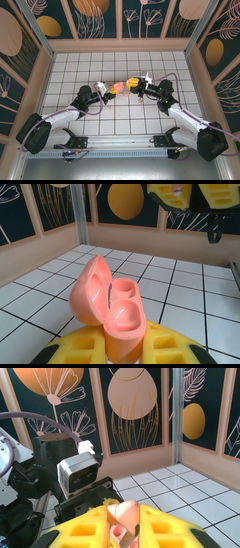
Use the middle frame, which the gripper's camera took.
Tell me the distance from the viewpoint to the salmon-pink charging case at (122, 313). In centimetres, please. Return JSON. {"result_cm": 8.2}
Which has the lower depth value, the surface at (157, 254) or the surface at (205, 271)? Return JSON. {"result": "surface at (205, 271)"}
The surface at (118, 234): how much farther than the surface at (234, 271)? In centimetres, please. Return JSON. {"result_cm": 22.9}
How far into the scene is the surface at (174, 241), counting from the camera? In centimetres, please. Return JSON. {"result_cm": 66.7}
